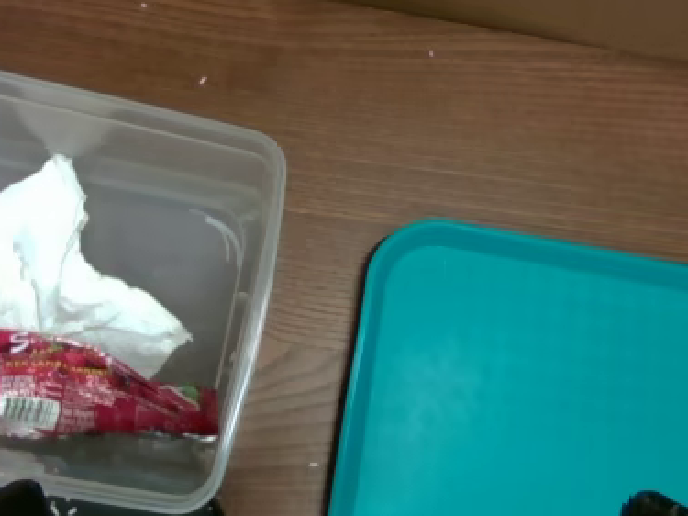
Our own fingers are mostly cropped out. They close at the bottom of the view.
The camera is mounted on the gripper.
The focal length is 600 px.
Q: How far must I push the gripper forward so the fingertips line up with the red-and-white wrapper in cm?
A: 20.1
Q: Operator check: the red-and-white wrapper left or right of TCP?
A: left
